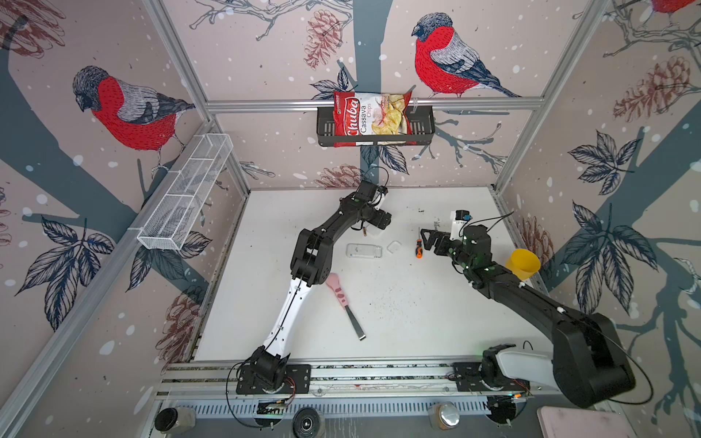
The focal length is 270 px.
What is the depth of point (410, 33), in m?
0.820
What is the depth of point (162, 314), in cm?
77.3
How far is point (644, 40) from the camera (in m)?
0.617
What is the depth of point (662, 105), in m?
0.580
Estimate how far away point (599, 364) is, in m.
0.413
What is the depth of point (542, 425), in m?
0.669
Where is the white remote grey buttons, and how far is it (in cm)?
(353, 250), 100.6 cm
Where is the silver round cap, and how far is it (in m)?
(443, 415), 0.603 m
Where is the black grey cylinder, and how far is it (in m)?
(169, 420), 0.610 m
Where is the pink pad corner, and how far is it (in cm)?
(554, 422), 66.0 cm
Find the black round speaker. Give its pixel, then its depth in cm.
(306, 423), 59.2 cm
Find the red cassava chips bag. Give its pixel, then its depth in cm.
(359, 118), 88.7 cm
